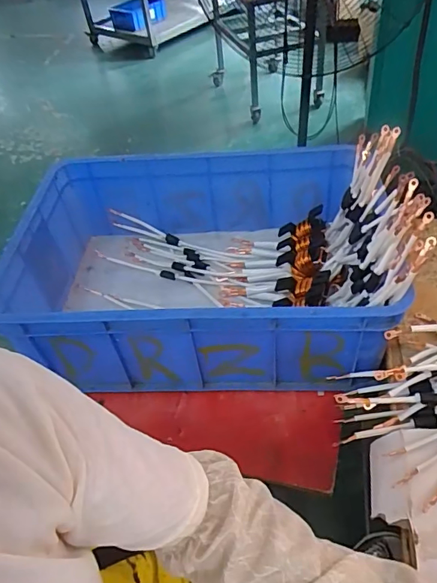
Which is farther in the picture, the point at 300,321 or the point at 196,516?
the point at 300,321

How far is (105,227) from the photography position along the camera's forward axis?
39.61 inches

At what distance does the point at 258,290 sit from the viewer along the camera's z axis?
850 mm

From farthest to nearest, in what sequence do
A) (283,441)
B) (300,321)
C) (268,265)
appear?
1. (268,265)
2. (283,441)
3. (300,321)

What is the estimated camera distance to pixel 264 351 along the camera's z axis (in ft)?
2.238

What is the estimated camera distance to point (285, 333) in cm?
62.9

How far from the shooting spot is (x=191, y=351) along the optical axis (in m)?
0.692

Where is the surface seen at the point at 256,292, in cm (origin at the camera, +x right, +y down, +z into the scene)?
(7.1, 0.3, 84.7)

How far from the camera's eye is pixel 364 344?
638 millimetres

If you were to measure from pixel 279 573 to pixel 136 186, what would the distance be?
2.482 feet

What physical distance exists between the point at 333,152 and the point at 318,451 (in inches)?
20.70

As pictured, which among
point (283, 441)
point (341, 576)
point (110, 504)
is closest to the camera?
point (110, 504)

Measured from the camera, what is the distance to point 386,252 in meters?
0.628

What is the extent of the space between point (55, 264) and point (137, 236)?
0.192 m

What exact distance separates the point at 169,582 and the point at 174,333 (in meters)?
0.304

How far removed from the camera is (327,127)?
229.6 centimetres

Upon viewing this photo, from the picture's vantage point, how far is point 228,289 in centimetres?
88.3

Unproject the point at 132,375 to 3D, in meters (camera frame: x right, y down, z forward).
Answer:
(-0.138, 0.136, 0.739)

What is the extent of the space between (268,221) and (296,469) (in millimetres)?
512

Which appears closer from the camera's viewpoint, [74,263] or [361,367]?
[361,367]

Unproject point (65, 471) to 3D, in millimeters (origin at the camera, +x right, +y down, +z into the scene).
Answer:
(-82, 96, 244)

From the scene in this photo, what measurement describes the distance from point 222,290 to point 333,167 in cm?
31.1

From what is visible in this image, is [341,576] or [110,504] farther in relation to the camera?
[341,576]
